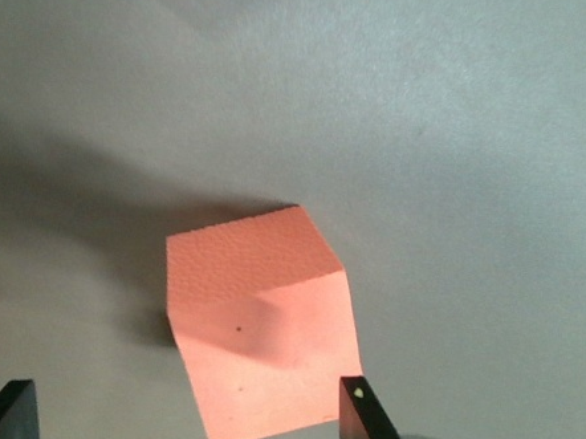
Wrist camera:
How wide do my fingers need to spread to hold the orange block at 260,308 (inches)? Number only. 2.3
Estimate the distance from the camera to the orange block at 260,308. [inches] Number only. 6.7
